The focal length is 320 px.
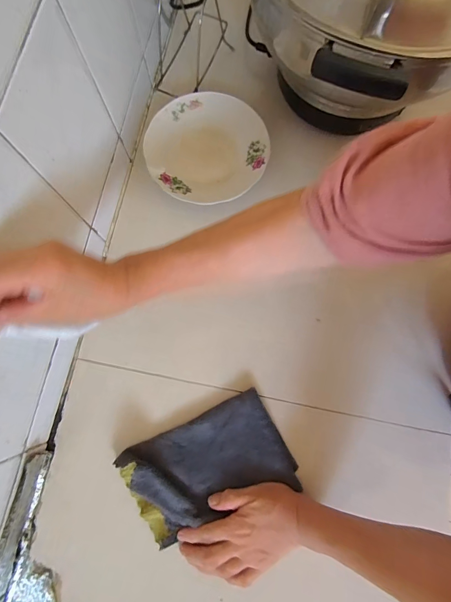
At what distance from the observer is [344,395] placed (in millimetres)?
487

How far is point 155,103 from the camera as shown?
561 millimetres

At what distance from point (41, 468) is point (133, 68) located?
632mm

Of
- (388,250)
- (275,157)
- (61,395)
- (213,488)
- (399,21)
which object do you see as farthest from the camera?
(275,157)

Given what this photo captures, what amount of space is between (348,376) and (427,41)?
0.420 m

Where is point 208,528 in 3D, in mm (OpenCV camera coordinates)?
(-21, 282, 401)

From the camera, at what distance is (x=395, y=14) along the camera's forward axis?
1.111 ft

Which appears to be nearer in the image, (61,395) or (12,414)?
(12,414)

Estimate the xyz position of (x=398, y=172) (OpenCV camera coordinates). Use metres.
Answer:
(0.123, -0.091, 0.229)

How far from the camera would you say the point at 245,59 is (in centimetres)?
60.7

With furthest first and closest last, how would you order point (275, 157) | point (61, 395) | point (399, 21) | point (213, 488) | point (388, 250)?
point (275, 157)
point (61, 395)
point (213, 488)
point (399, 21)
point (388, 250)

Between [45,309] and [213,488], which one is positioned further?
[213,488]

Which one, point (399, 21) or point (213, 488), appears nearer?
point (399, 21)

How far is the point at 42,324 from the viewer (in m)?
0.317

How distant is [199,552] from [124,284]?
1.143ft

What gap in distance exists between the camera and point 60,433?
1.536ft

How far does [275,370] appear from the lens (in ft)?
1.604

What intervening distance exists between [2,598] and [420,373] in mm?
654

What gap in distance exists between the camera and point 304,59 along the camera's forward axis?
0.410 meters

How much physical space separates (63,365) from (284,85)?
1.797 ft

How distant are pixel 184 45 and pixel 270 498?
0.773 meters

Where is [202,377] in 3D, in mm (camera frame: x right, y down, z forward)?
(-35, 114, 483)

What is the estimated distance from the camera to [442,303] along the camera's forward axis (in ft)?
1.602
